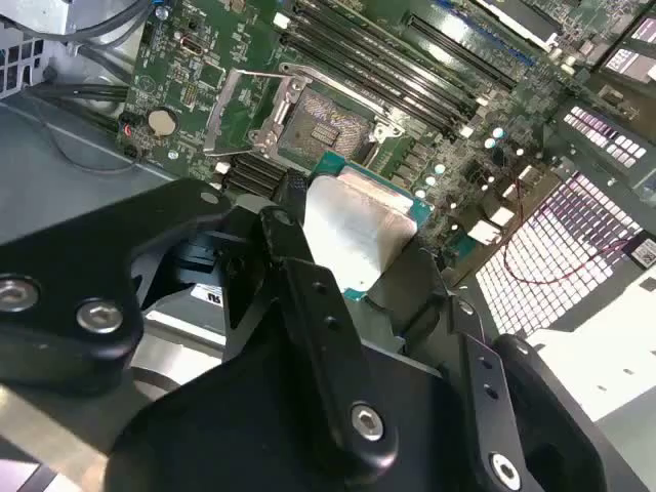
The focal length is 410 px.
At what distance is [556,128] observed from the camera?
299 mm

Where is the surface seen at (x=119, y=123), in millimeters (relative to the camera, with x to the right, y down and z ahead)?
(-151, -88, 295)

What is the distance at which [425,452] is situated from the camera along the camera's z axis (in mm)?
70

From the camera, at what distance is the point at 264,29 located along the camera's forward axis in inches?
10.75

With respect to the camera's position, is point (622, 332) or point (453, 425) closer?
point (453, 425)

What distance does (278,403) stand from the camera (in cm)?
6.6

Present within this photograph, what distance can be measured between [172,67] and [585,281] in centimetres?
30.8

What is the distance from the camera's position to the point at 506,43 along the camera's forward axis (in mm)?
239

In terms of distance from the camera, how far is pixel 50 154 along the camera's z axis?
0.939ft

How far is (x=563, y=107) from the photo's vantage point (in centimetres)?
29.4

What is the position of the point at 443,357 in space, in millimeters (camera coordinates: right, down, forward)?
(29, 28, 100)

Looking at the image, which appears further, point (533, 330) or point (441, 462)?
point (533, 330)

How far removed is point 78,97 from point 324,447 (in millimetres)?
346

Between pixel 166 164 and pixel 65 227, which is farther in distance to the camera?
pixel 166 164

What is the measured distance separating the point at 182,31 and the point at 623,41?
0.295 m

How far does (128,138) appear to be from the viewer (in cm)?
31.8

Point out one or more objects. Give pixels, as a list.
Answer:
- cpu cover (228,103)

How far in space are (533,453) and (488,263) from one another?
0.840ft
